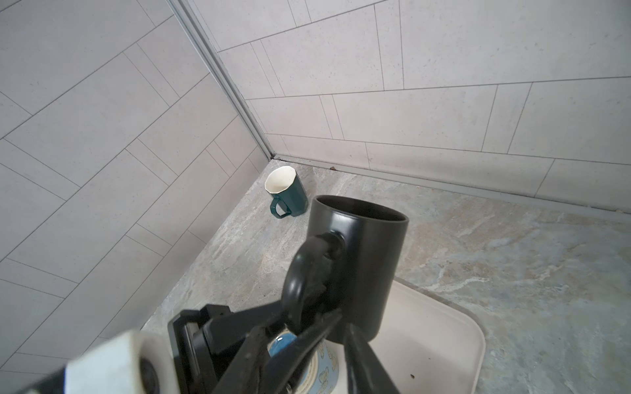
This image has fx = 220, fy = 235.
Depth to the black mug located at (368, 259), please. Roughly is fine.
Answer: 15cm
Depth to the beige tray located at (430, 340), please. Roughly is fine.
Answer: 35cm
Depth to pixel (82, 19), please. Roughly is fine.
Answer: 44cm
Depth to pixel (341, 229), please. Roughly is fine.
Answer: 15cm
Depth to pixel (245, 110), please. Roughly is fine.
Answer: 73cm
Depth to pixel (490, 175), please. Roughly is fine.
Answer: 44cm
